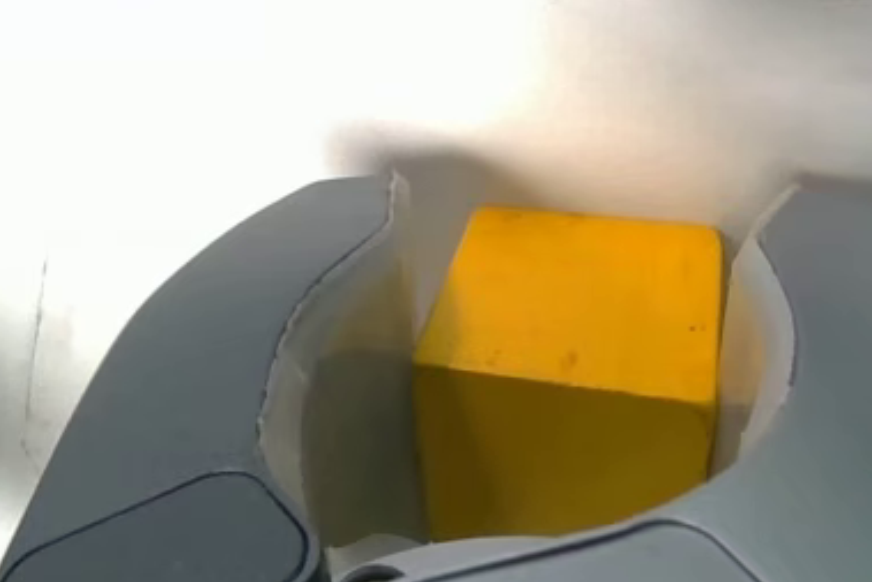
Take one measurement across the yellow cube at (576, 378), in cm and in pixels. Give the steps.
True size ≈ 3.8 cm
Edge pixels: (414, 371), (715, 384)
Apparent size = √((715 − 414)² + (384 − 371)²) = 301 px
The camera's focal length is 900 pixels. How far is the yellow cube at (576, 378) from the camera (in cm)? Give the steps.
Depth = focal length × true size ÷ apparent size = 900 × 3.8 ÷ 301 = 11.4 cm
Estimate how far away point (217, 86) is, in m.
0.152
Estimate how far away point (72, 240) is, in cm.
18.5
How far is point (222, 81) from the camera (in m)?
0.152
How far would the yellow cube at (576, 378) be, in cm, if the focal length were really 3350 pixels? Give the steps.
Depth = focal length × true size ÷ apparent size = 3350 × 3.8 ÷ 301 = 42.3 cm
